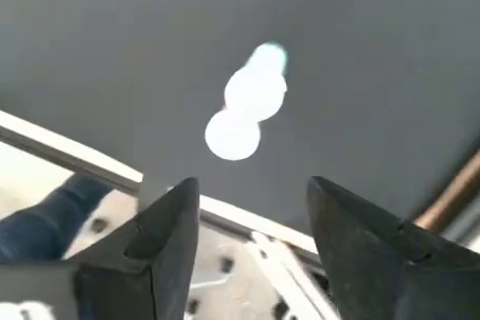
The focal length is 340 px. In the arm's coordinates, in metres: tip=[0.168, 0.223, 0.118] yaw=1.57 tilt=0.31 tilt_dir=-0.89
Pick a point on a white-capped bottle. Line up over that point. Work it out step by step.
White-capped bottle: at (248, 107)
Going straight down, the gripper lands at: (276, 98)
Error right in the picture ≈ -0.013 m
Error up in the picture ≈ -0.005 m
Picture right, in the arm's axes = (cos(yaw), sin(yaw)) = (cos(1.57), sin(1.57)) = (0.001, 1.000)
Picture up, in the arm's axes = (-sin(yaw), cos(yaw)) = (-1.000, 0.001)
Move = error right × picture right + error up × picture up = -0.013 × (0.001, 1.000) + (-0.005) × (-1.000, 0.001) = (0.005, -0.013) m
Goal = tip + move = (0.168, 0.223) + (0.005, -0.013) = (0.173, 0.210) m
Distance to move = √(0.005² + (-0.013)²) = 0.014 m
Already lined up (within 0.02 m)? 0.014 < 0.02, so yes
